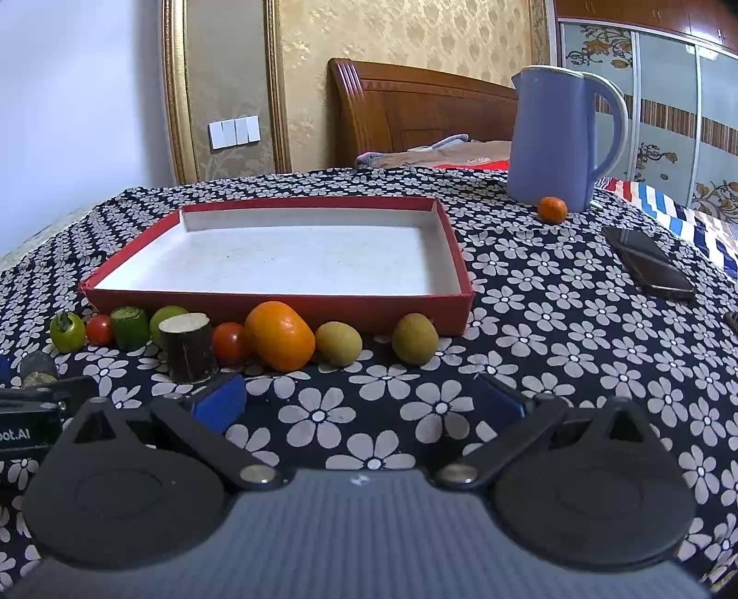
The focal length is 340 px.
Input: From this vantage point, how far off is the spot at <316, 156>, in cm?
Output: Roughly 127.7 centimeters.
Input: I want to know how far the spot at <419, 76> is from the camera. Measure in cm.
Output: It's roughly 137.3 centimeters from the lens.
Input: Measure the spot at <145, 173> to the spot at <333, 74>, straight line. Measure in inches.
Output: The distance is about 31.3 inches.
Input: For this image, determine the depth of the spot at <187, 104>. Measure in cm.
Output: Looks like 85.3 centimeters.
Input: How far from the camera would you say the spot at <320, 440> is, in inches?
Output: 6.0 inches.
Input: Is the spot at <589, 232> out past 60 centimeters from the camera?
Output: No
